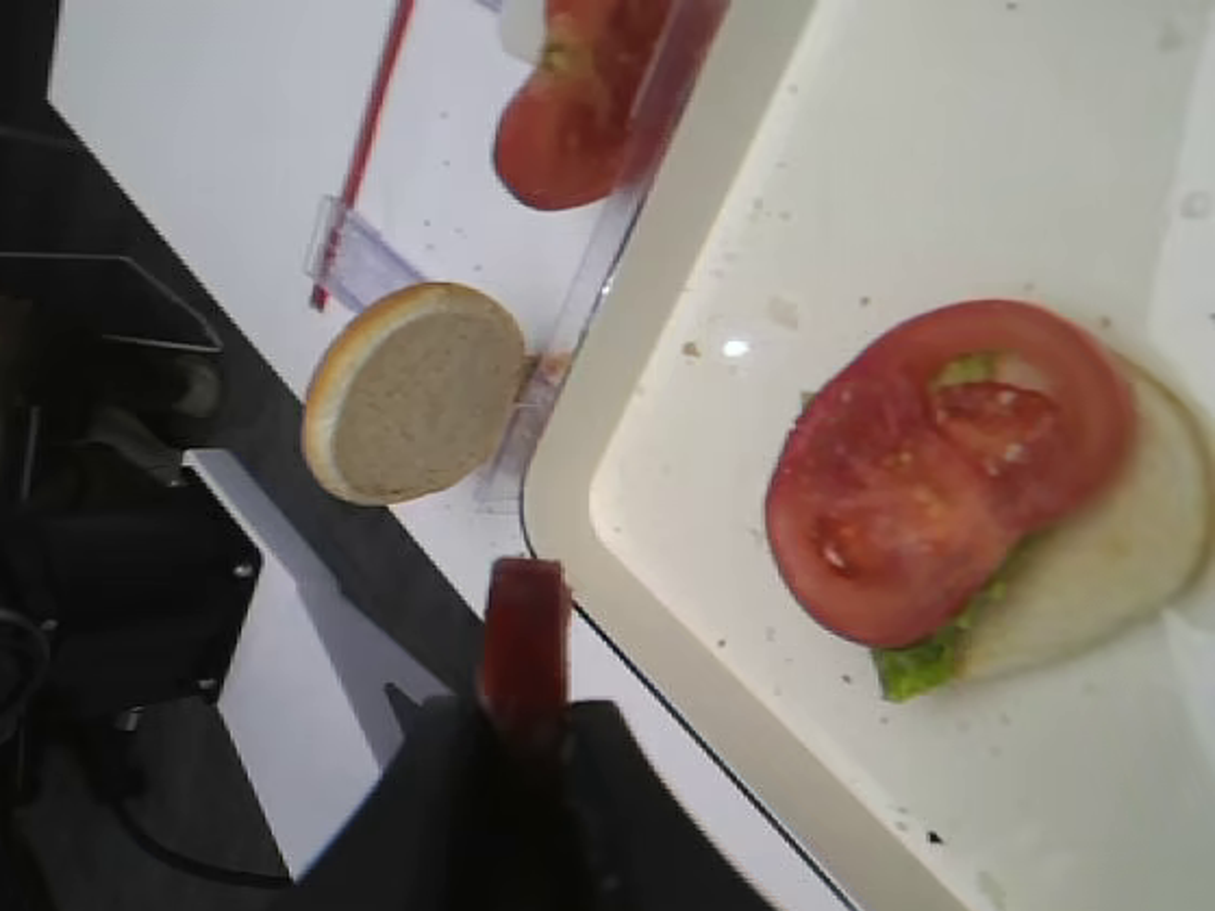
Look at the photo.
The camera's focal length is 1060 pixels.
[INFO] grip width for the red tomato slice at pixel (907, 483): 5.8 cm
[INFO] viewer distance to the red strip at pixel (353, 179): 46.8 cm
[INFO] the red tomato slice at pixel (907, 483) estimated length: 8.8 cm
